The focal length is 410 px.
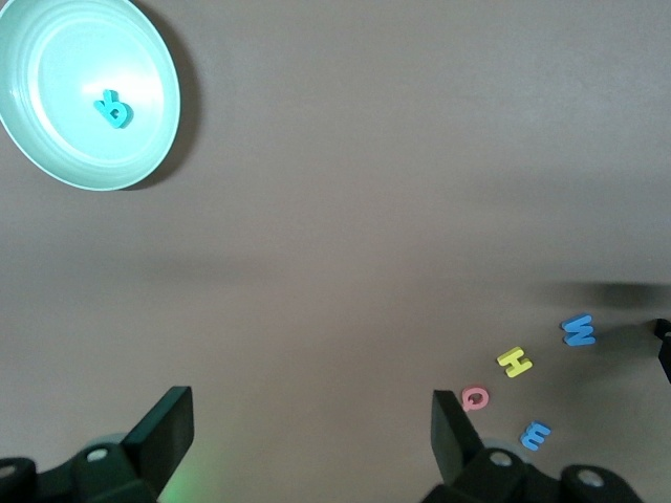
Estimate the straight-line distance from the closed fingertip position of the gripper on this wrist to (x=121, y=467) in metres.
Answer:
0.079

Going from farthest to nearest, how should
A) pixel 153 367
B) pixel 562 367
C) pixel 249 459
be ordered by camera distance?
pixel 249 459
pixel 153 367
pixel 562 367

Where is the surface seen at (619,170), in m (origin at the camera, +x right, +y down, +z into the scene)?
(0.295, -0.090, 0.424)

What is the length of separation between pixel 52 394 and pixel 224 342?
0.265 m

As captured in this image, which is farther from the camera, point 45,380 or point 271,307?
point 45,380

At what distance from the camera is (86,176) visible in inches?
17.30

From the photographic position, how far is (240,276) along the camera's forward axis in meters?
0.484

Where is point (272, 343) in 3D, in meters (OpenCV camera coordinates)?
(-0.084, 0.109, 0.510)

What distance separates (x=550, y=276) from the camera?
1.520 feet

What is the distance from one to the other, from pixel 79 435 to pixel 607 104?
0.778 metres

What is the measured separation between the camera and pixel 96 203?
46.6 cm

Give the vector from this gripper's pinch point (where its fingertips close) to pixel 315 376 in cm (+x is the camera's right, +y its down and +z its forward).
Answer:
(-2.0, 9.3, 35.7)

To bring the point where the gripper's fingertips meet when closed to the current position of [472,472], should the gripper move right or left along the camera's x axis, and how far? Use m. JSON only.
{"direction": "right", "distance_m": 0.043}

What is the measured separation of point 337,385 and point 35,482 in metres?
0.445

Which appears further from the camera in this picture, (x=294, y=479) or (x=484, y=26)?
(x=294, y=479)

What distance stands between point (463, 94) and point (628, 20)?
16.1 cm

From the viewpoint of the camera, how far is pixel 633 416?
513mm

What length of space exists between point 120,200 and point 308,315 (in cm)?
25.6

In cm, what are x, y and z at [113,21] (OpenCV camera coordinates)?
(-22.2, -23.1, 39.7)

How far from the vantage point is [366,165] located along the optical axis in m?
0.437

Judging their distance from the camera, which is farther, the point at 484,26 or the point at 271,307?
the point at 271,307

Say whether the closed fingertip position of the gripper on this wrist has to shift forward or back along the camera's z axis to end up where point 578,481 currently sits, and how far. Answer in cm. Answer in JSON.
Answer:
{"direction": "back", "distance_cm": 7.0}

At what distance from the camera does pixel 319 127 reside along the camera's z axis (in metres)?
0.428

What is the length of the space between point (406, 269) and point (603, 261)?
221 millimetres

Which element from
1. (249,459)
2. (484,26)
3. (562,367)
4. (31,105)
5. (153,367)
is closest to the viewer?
(484,26)

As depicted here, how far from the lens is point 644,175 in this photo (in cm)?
42.4

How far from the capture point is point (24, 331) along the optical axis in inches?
20.68
